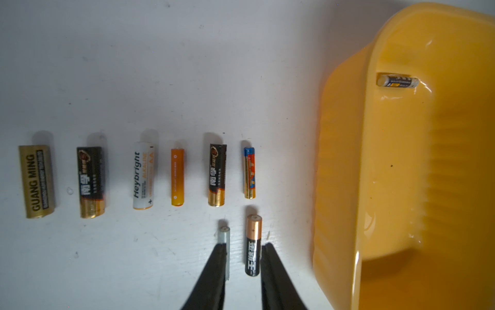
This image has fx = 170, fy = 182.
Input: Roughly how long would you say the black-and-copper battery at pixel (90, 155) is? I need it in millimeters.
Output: 48mm.
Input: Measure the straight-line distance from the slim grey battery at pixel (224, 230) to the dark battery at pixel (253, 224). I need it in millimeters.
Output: 26mm.
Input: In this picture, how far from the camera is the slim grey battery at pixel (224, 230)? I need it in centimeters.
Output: 15.1cm.
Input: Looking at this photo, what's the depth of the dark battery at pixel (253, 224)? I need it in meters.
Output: 0.152m.
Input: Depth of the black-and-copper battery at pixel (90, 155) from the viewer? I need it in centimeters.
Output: 12.4cm.
